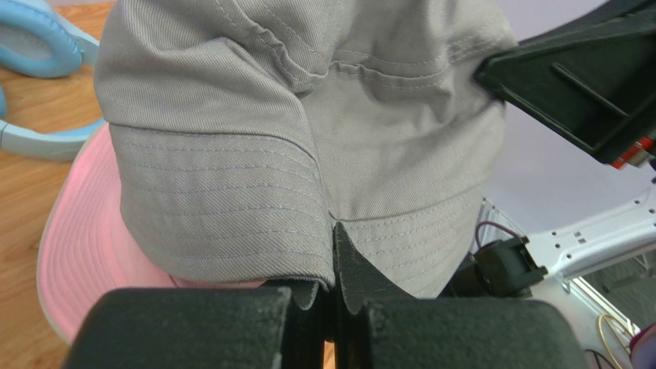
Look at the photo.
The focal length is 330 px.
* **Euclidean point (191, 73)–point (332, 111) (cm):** 6.8
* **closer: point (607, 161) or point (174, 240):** point (174, 240)
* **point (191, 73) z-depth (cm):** 11.4
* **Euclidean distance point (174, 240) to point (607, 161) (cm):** 21.3
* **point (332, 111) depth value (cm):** 16.2
